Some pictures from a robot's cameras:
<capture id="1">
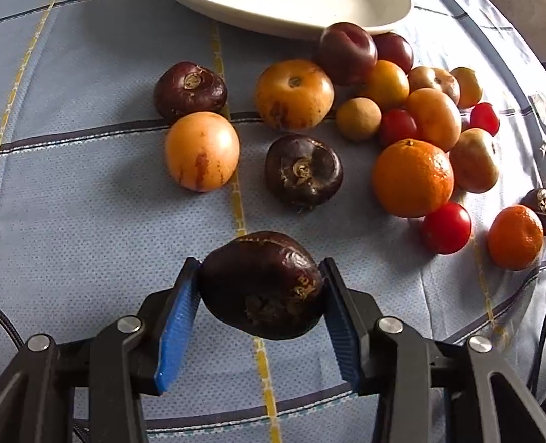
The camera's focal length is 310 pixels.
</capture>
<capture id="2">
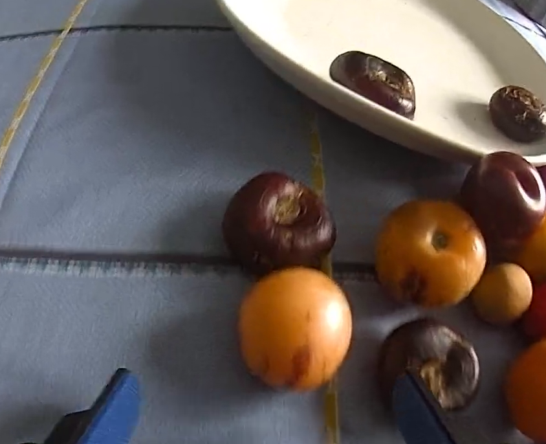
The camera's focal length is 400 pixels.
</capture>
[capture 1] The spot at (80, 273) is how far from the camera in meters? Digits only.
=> 0.135
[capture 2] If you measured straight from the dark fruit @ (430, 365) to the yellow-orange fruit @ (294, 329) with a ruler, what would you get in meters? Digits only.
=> 0.053
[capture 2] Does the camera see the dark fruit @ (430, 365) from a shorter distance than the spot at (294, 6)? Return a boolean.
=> True
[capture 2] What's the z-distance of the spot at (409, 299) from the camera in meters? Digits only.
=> 0.140
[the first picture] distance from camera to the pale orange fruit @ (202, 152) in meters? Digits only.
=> 0.139
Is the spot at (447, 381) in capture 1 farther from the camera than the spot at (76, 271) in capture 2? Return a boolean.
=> False
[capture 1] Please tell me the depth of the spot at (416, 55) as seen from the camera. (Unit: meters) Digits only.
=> 0.244
